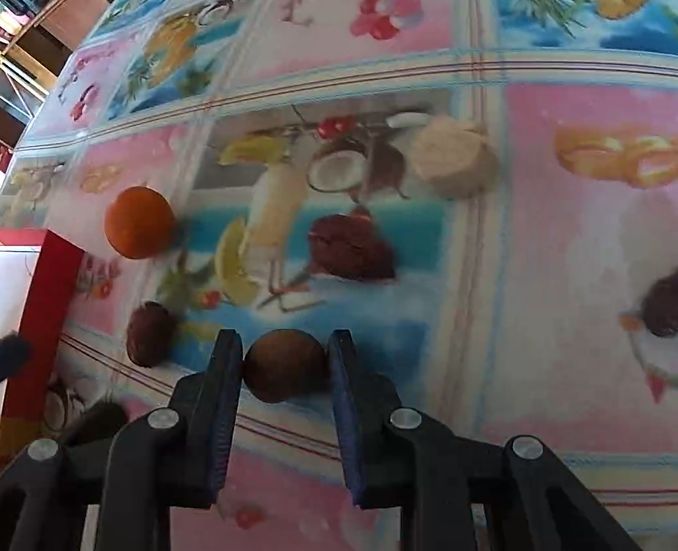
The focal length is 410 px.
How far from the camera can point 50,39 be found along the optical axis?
138.7 centimetres

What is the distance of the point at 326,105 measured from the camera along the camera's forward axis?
0.169 m

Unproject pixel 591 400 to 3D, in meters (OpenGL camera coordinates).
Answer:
(0.072, -0.036, -0.095)

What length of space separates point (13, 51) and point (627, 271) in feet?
7.380

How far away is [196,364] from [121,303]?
0.062m

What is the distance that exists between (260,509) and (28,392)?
0.152m

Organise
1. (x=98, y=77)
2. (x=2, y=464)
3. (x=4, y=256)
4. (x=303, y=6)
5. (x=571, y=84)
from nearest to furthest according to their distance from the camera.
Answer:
(x=571, y=84) → (x=2, y=464) → (x=303, y=6) → (x=4, y=256) → (x=98, y=77)

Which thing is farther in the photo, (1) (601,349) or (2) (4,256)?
(2) (4,256)

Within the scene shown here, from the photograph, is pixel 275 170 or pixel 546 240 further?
pixel 275 170

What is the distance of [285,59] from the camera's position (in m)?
0.193

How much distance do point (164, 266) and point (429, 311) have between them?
12.1 centimetres

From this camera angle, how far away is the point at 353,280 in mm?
136

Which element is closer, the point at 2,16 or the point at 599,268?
the point at 599,268

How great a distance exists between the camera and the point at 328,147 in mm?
160

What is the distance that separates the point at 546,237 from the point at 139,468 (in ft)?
0.401

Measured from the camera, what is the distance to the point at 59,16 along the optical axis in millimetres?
1018

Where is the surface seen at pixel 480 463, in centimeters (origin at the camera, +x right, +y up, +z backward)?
(2.9, -3.7, -7.0)

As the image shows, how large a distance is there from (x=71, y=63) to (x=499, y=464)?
50.8 centimetres

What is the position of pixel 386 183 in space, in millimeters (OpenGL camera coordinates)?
(17, 33, -144)

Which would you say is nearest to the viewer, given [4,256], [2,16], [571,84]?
[571,84]

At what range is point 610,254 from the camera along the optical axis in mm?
105

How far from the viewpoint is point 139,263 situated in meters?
0.184

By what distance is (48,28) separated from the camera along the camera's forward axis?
1.078m
